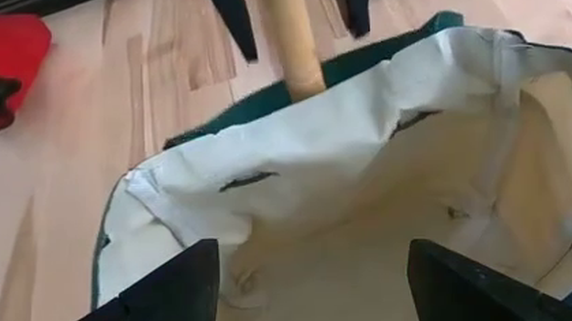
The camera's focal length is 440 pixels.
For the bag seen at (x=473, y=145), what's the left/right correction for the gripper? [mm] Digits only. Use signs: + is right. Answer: 79
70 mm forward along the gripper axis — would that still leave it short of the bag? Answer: yes
